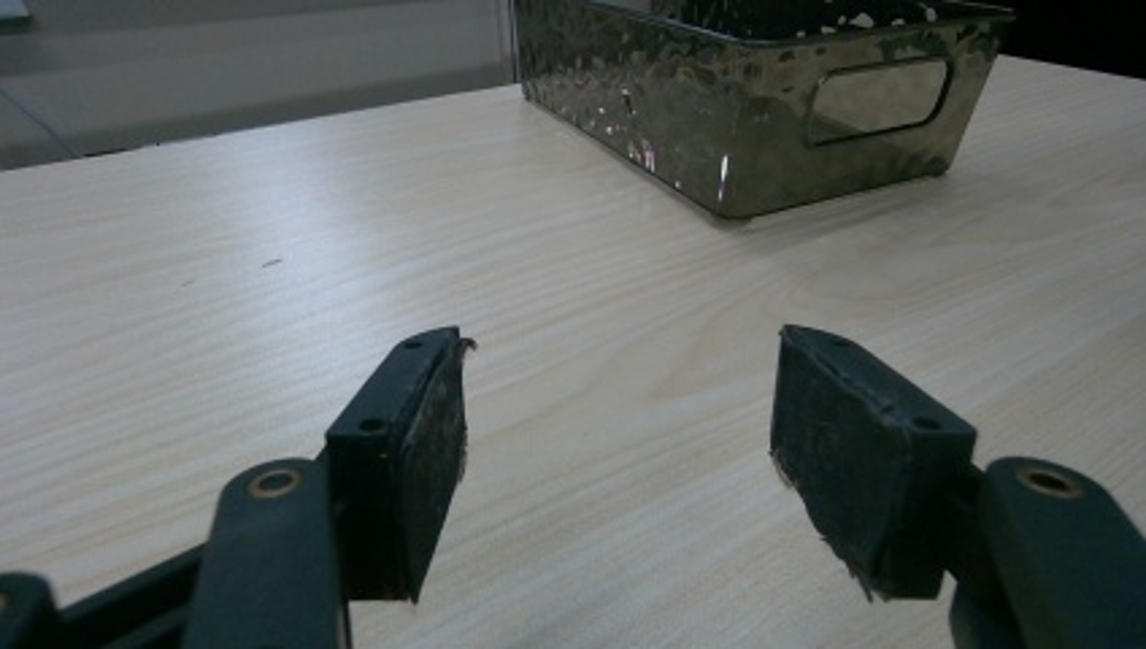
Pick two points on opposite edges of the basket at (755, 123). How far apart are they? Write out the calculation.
Real size ≈ 24.7 cm
Edges: (547, 109), (974, 109)
Apparent size = 974 − 547 = 427 px
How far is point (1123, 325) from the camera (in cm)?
21.7
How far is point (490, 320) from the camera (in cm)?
21.9
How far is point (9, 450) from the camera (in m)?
0.168
